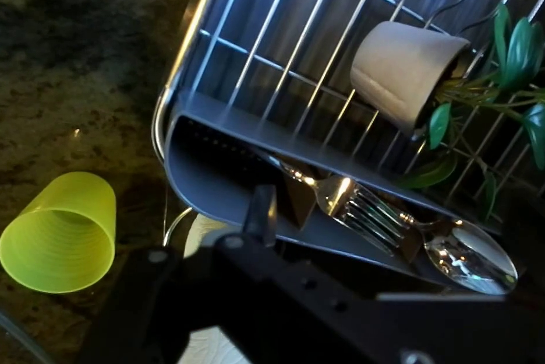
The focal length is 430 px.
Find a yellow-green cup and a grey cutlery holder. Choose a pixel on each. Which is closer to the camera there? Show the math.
Yellow-green cup: at (64, 231), depth ≈ 36.9 cm
Grey cutlery holder: at (223, 121), depth ≈ 25.9 cm
Compare the depths: 25.9 < 36.9
Closer to the camera: grey cutlery holder
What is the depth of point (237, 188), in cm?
29.2
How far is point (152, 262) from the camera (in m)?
0.104
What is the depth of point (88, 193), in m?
0.346
